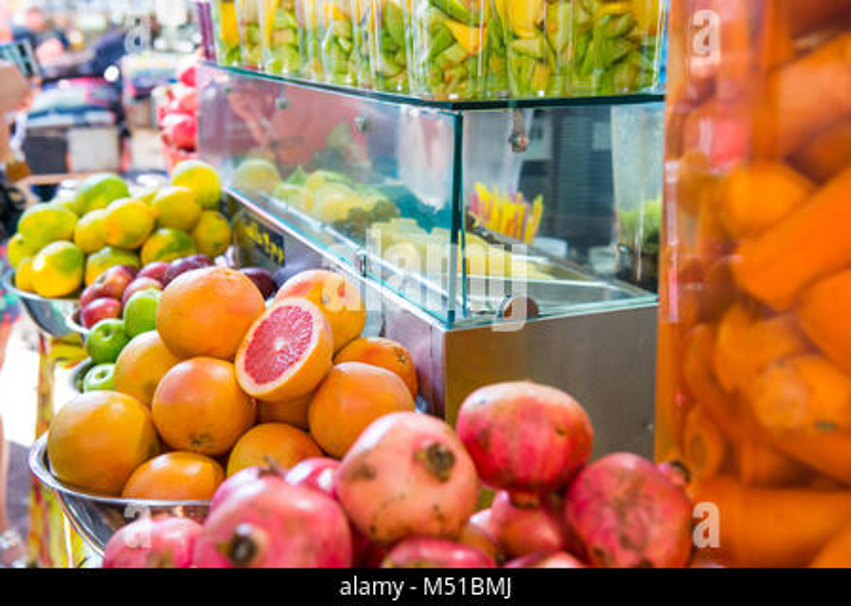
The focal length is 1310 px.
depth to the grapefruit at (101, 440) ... 122 cm
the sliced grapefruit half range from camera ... 123 cm
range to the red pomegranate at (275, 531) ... 84 cm
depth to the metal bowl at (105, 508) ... 118 cm
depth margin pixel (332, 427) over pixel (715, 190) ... 29 cm
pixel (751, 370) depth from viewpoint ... 88 cm
